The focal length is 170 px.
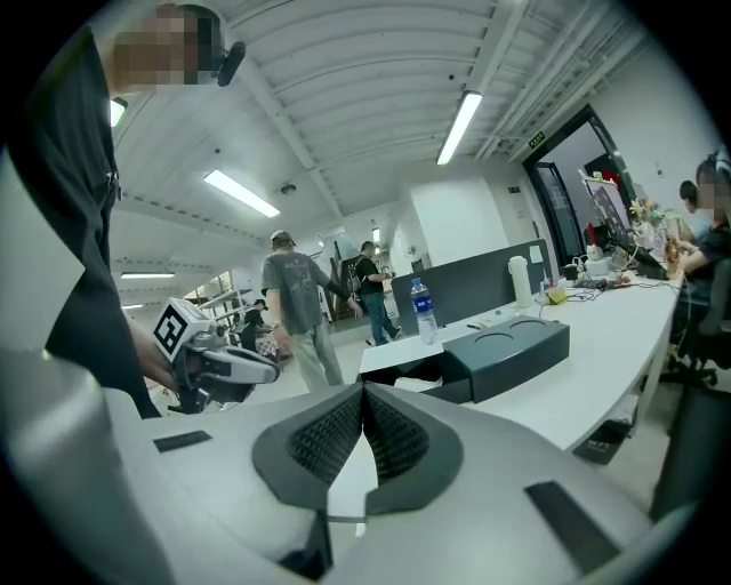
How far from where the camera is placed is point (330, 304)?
5.09m

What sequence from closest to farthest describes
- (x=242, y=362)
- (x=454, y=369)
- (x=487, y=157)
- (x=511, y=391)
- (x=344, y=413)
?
(x=344, y=413), (x=242, y=362), (x=511, y=391), (x=454, y=369), (x=487, y=157)

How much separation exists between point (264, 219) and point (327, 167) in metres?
1.79

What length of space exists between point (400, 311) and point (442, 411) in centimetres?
61.3

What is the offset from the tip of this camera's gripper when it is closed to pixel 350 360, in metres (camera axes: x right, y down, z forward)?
(-0.244, 1.045, 2.622)

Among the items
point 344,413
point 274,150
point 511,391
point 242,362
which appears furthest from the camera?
point 274,150

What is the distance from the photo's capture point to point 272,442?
0.138ft

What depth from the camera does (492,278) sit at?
2.077 ft

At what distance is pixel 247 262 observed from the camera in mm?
3735

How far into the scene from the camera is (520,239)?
2431 millimetres

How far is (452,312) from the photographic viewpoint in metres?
0.66

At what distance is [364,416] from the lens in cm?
9.7

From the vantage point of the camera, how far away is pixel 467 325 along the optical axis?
61.0cm

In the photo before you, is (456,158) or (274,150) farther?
(456,158)

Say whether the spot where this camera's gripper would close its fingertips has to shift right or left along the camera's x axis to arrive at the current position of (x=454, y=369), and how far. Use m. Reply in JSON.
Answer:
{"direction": "right", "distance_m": 0.190}

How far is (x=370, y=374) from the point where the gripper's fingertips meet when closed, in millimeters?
328

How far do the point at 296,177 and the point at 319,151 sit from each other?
18.73 inches

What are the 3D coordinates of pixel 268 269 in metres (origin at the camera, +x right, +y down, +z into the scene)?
(-0.763, -0.197, 1.256)

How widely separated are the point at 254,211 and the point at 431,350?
339.8cm

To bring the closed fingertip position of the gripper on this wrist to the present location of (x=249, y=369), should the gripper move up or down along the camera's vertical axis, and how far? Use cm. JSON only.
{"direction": "down", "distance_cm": 4.6}

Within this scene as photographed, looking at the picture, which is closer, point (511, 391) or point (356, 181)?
point (511, 391)

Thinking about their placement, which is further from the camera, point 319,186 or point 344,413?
point 319,186

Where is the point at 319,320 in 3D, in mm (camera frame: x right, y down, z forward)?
(-411, 238, 1500)

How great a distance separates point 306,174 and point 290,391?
293.3cm

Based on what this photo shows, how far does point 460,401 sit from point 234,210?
11.445ft

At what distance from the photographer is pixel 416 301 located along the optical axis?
56.6 centimetres

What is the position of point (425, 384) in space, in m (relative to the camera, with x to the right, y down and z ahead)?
(0.115, 0.174, 0.299)
